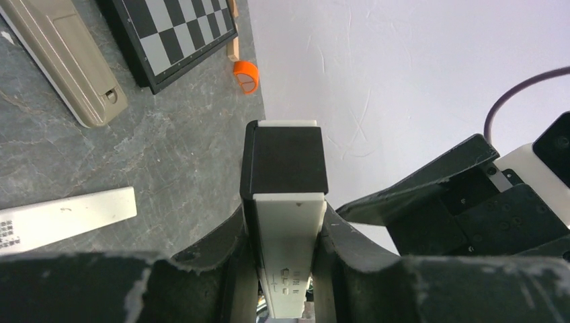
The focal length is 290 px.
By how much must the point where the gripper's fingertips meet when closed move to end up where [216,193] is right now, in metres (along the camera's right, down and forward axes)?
(-0.111, 0.029, 0.300)

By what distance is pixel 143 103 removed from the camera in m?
0.304

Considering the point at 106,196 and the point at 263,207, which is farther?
the point at 106,196

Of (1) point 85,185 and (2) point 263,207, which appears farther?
(1) point 85,185

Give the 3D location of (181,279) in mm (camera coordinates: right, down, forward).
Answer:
(-16, 17, 42)

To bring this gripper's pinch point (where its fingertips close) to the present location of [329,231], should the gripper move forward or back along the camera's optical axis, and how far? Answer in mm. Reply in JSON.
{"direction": "back", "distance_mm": 55}

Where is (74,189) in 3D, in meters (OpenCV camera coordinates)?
(-0.164, 0.021, 0.220)

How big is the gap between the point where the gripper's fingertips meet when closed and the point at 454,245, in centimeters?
13.7

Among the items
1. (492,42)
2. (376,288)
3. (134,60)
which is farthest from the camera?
(492,42)

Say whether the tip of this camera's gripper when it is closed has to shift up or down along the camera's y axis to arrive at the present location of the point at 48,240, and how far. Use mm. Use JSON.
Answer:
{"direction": "down", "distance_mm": 34}

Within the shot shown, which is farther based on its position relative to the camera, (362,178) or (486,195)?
(362,178)

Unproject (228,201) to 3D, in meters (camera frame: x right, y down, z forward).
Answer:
(-0.102, 0.065, 0.487)

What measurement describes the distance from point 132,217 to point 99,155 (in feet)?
0.219

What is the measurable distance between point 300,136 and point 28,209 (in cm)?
20.0

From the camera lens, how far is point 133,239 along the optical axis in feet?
0.895

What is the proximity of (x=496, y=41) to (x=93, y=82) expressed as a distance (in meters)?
0.802

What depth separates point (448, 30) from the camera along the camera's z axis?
0.681 meters

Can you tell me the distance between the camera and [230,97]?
53.8 cm

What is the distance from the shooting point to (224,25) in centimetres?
49.4

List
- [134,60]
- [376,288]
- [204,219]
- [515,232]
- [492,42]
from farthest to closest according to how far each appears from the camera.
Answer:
[492,42]
[204,219]
[134,60]
[515,232]
[376,288]

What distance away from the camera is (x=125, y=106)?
25.6 centimetres

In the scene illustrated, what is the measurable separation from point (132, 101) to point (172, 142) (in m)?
0.073

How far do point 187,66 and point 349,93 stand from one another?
489 mm

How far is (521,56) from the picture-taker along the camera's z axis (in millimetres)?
663

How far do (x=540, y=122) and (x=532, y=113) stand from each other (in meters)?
0.029

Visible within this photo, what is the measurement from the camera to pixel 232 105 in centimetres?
54.9

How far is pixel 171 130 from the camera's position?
0.350 m
